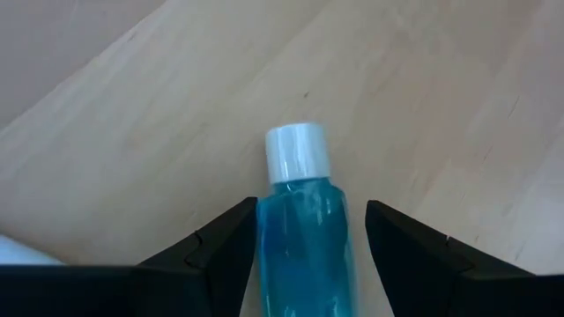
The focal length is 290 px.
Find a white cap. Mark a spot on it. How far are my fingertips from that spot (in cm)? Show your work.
Where the fingertips would meet: pixel (311, 211), depth ≈ 11.0 cm
White cap: pixel (296, 151), depth ≈ 9.8 cm
Ahead = object depth - fingertip depth = 9.8 - 11.0 = -1.2 cm
Right of the fingertips ≈ -0.6 cm
Down from the fingertips ≈ -2.2 cm
Distance = √(ahead² + right² + down²) = √((-1.2)² + (-0.6)² + (-2.2)²) = 2.6 cm
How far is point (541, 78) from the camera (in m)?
0.156
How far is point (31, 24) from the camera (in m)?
0.096
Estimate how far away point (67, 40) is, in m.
0.098
